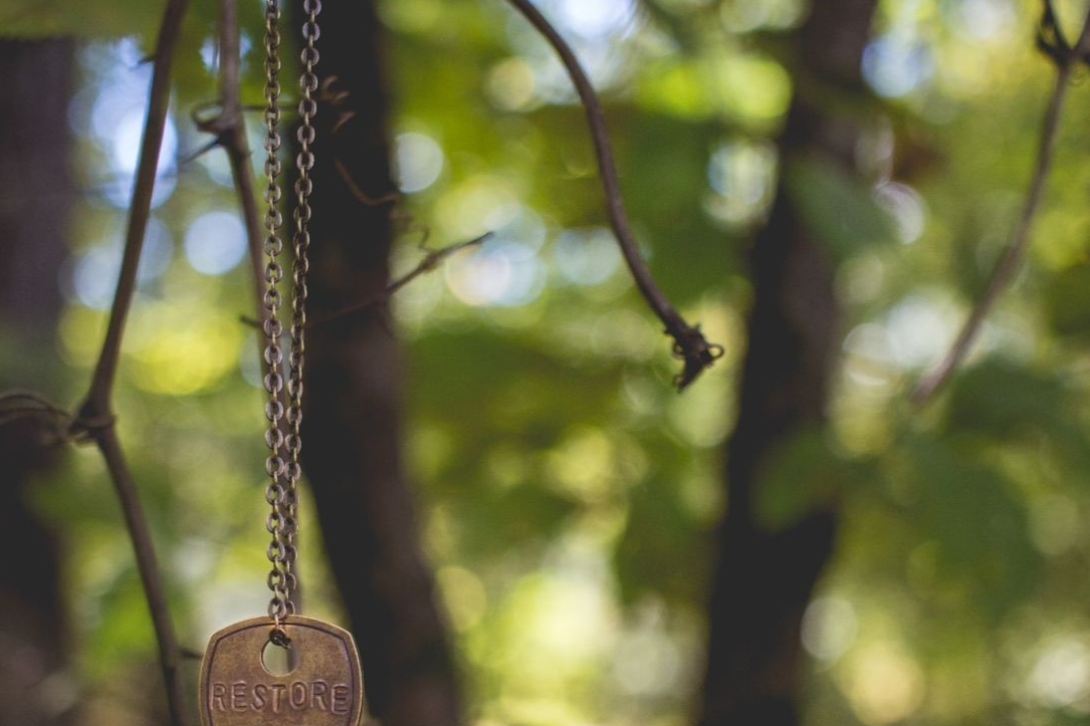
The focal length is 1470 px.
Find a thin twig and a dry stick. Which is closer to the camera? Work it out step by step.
Thin twig: at (172, 671), depth ~ 20.9 cm
Dry stick: at (1009, 252), depth ~ 27.0 cm
Depths: 20.9 < 27.0
Closer to the camera: thin twig
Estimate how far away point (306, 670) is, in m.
0.195
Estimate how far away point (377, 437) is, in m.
0.364
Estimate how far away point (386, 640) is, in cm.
37.0
